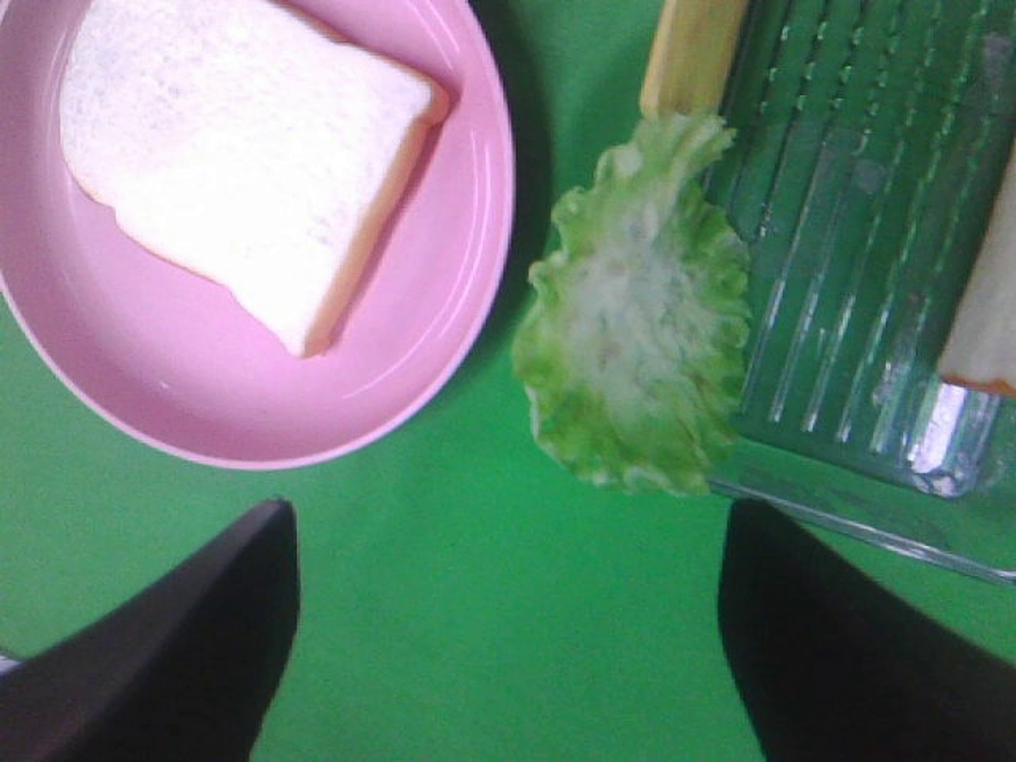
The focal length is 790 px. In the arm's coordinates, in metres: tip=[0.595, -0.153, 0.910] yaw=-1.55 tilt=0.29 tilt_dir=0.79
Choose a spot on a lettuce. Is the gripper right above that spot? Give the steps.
Lettuce: at (632, 332)
Where the gripper would land: (565, 430)
Offset right in the image ≈ 0.014 m
Offset up in the image ≈ 0.021 m
Image right, in the arm's axes = (cos(yaw), sin(yaw)) = (cos(-1.55), sin(-1.55)) = (0.021, -1.000)
Image up, in the arm's axes = (-sin(yaw), cos(yaw)) = (1.000, 0.021)
Move = offset right * image right + offset up * image up = 0.014 * (0.021, -1.000) + 0.021 * (1.000, 0.021) = (0.021, -0.014) m
New position = tip + move = (0.595, -0.153) + (0.021, -0.014) = (0.616, -0.167) m
Distance to move = sqrt(0.021^2 + (-0.014)^2) = 0.025 m
Lined up (within 0.02 m)? 0.025 >= 0.02, so no
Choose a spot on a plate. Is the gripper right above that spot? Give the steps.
Plate: at (146, 340)
Where the gripper would land: (565, 430)
Offset right in the image ≈ -0.173 m
Offset up in the image ≈ 0.005 m
Image right, in the arm's axes = (cos(yaw), sin(yaw)) = (cos(-1.55), sin(-1.55)) = (0.021, -1.000)
Image up, in the arm's axes = (-sin(yaw), cos(yaw)) = (1.000, 0.021)
Move = offset right * image right + offset up * image up = -0.173 * (0.021, -1.000) + 0.005 * (1.000, 0.021) = (0.001, 0.173) m
New position = tip + move = (0.595, -0.153) + (0.001, 0.173) = (0.596, 0.020) m
Distance to move = sqrt(0.001^2 + 0.173^2) = 0.173 m
Lined up (within 0.02 m)? 0.173 >= 0.02, so no
